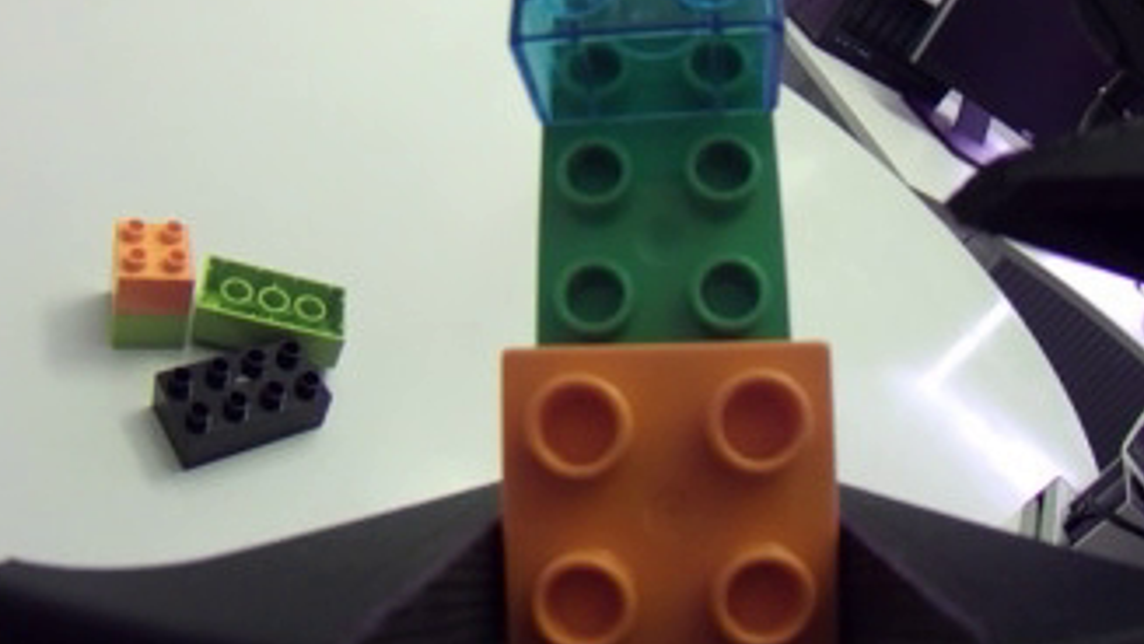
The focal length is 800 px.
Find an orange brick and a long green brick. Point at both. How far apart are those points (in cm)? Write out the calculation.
Orange brick: at (673, 488), depth ≈ 8.2 cm
Long green brick: at (655, 201), depth ≈ 9.6 cm
Difference in the image plane ≈ 3.1 cm
Depth difference = 9.6 - 8.2 = 1.4 cm
Distance = √(difference in the image plane² + depth difference²) = √(3.1² + 1.4²) = 3.4 cm
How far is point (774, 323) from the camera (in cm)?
9.3
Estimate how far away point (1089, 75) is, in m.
1.347
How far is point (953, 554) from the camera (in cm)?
6.7
